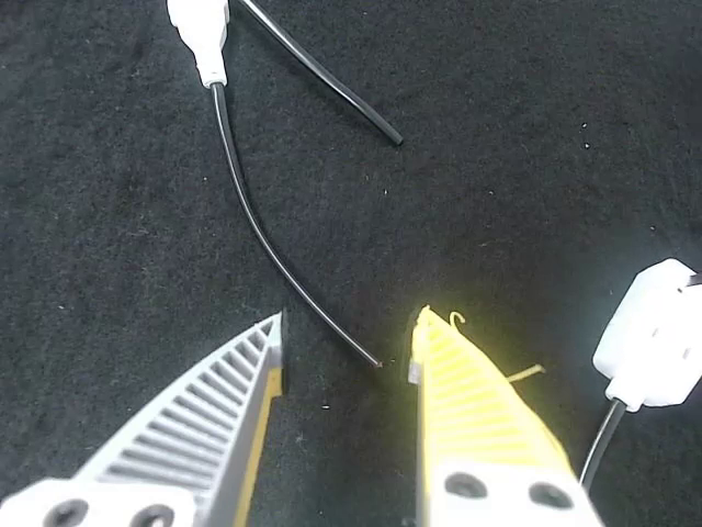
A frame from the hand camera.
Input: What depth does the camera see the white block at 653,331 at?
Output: 17.7cm.
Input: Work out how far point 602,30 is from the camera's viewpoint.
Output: 23.9cm.
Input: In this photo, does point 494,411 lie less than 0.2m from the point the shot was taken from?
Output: Yes.
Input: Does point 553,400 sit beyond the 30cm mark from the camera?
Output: No.
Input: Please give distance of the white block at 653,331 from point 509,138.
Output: 9.2cm.
